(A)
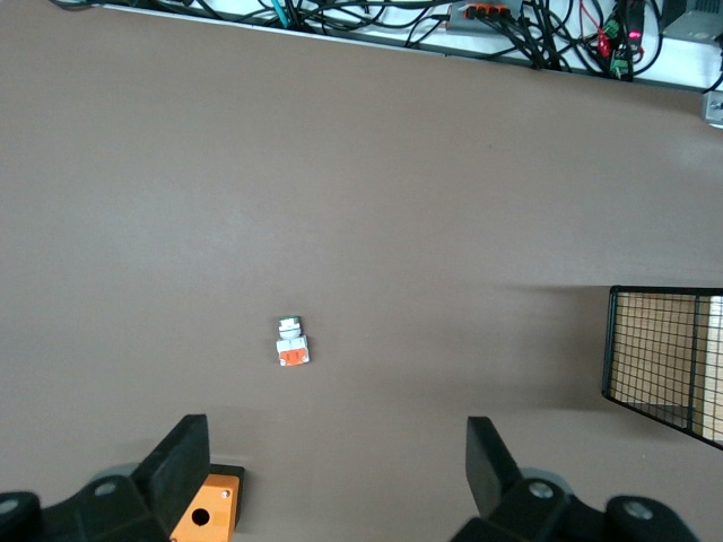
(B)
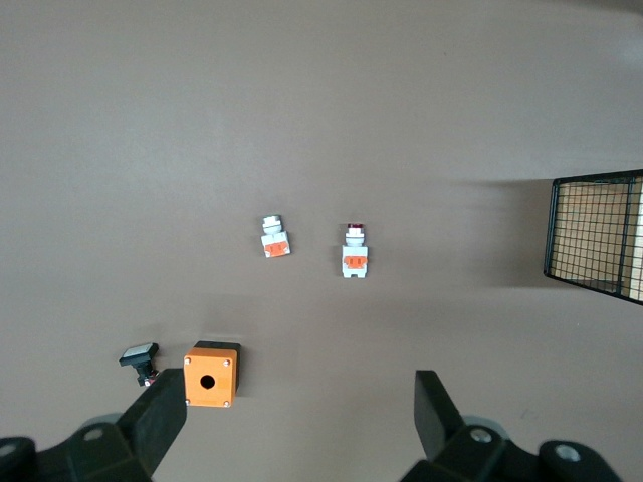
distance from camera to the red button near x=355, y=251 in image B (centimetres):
59.1
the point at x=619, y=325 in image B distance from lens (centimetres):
64.2
